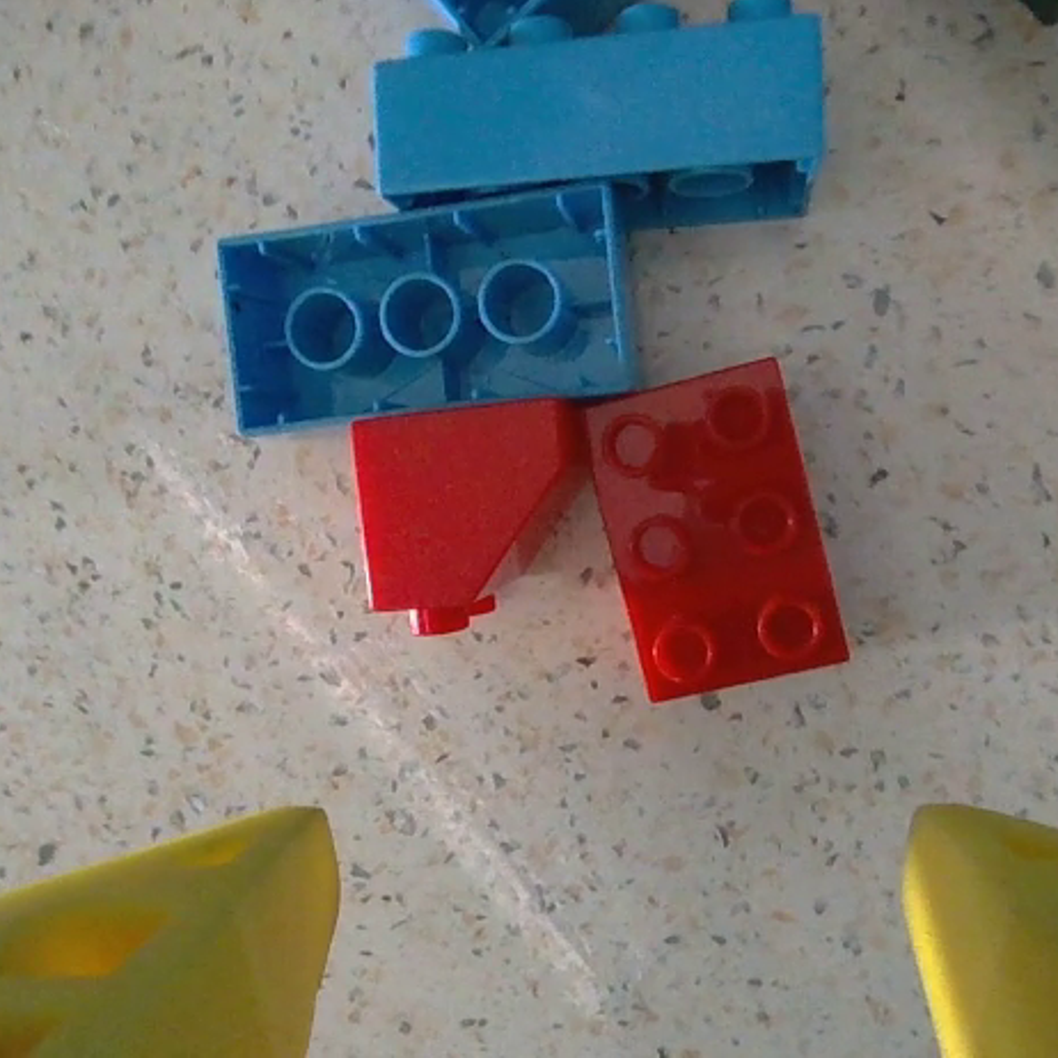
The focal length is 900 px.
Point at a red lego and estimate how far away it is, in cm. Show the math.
Position in the image: (697, 461)
Opposite edges: (676, 384), (750, 681)
Size in pixels = √((750 − 676)² + (681 − 384)²) = 306 px
Real size ≈ 4.6 cm
Distance = focal length × real size ÷ size in pixels = 900 × 4.6 ÷ 306 = 13.5 cm
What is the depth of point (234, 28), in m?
0.16
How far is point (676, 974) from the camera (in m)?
0.16
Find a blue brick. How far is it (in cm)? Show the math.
Position in the image: (701, 120)
Opposite edges: (377, 139), (824, 99)
Size in pixels = √((824 − 377)² + (139 − 99)²) = 449 px
Real size ≈ 6.5 cm
Distance = focal length × real size ÷ size in pixels = 900 × 6.5 ÷ 449 = 13.0 cm
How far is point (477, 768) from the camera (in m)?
0.17
